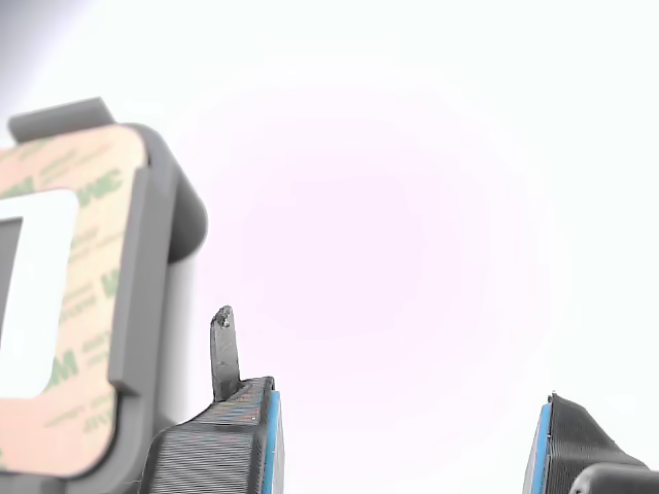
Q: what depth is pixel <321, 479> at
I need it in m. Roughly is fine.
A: ~0.28 metres
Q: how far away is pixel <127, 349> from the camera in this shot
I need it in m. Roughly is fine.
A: ~0.25 metres
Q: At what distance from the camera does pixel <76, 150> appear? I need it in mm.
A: ~307 millimetres
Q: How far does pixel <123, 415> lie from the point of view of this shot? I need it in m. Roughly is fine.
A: ~0.25 metres
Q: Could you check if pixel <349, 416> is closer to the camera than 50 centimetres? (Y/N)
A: Y
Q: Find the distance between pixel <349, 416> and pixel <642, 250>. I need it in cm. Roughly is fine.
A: ~15 centimetres
